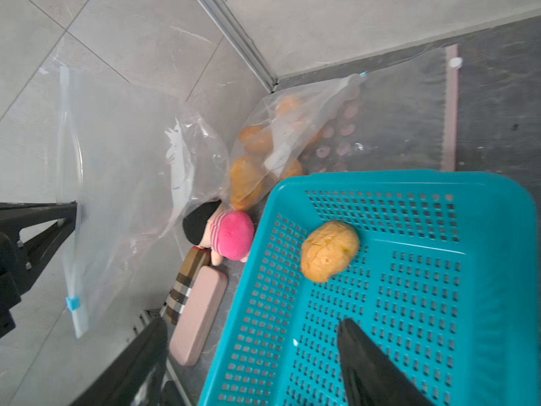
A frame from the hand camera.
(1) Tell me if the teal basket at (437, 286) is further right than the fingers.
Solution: Yep.
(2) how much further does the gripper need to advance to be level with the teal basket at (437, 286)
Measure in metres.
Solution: Approx. 0.138 m.
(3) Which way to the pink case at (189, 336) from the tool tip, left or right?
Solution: Left.
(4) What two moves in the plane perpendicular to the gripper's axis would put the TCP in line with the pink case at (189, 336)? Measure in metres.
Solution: 0.126 m left; 0.346 m down.
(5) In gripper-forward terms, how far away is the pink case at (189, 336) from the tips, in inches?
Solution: Approx. 9.1 in.
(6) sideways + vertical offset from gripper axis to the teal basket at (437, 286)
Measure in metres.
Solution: 0.204 m right; 0.124 m down.
